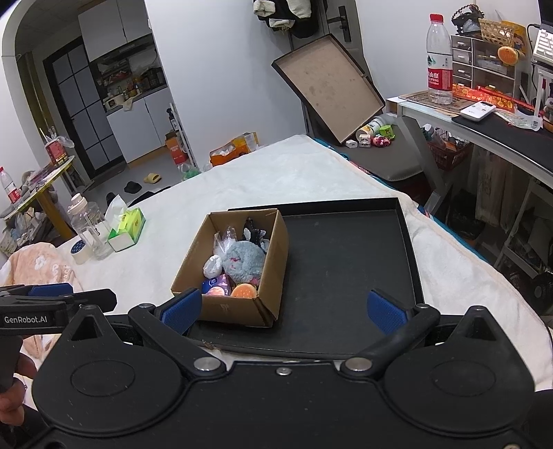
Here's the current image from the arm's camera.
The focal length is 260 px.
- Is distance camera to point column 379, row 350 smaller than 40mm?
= no
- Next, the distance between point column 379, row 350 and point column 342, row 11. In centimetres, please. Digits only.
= 148.7
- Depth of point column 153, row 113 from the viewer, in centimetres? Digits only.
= 240.5
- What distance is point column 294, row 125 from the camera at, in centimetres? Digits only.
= 196.5
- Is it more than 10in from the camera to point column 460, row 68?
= yes
